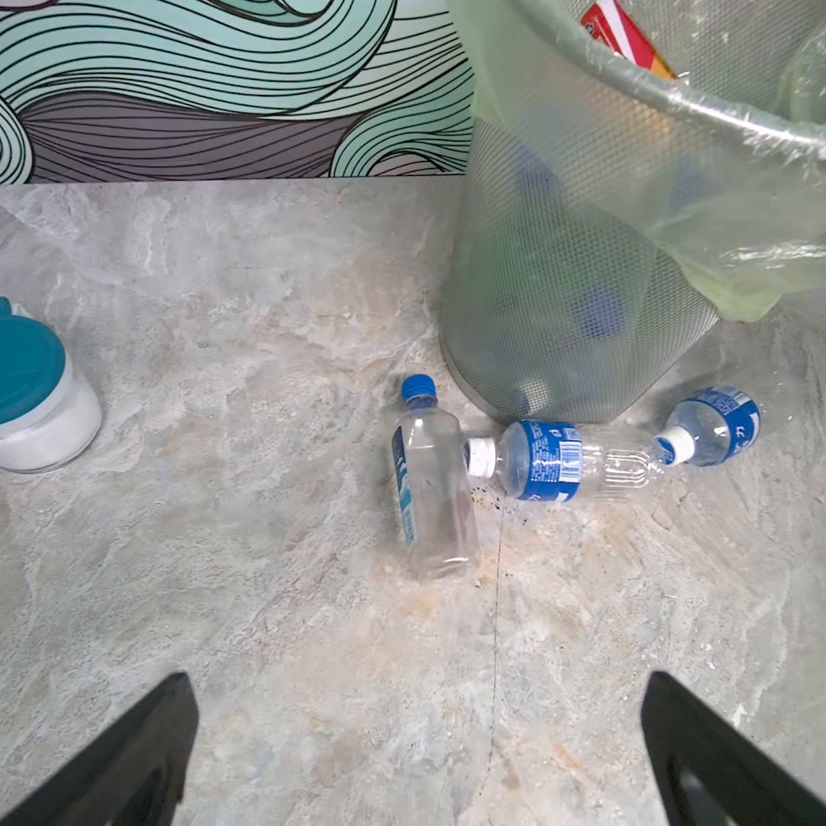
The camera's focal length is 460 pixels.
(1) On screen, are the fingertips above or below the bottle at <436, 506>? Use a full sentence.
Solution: In the picture, the fingertips are below the bottle at <436, 506>.
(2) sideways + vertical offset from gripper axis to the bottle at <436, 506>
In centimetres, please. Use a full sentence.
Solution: To center the bottle at <436, 506> on the tool axis, the gripper moves 1.6 centimetres right and 11.3 centimetres down.
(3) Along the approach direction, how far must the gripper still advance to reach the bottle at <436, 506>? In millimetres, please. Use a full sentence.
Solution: Projected onto the approach axis, the distance from the fingertips to the bottle at <436, 506> comes to 216 millimetres.
